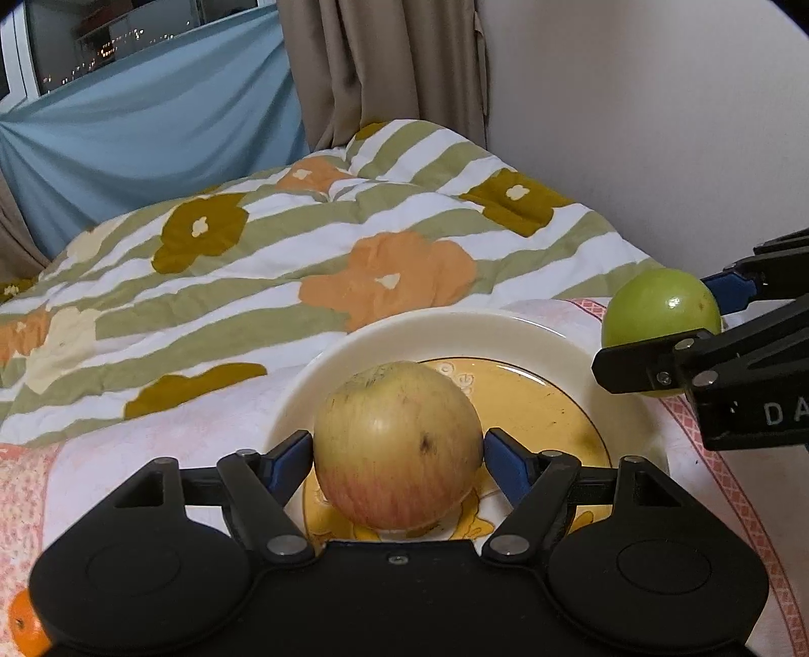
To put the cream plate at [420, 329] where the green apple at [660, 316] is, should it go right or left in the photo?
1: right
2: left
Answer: 1
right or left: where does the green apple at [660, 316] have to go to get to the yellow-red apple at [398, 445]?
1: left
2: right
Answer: 1
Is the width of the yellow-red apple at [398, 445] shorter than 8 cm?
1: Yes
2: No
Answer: 1
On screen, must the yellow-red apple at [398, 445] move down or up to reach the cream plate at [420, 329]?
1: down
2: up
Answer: 2
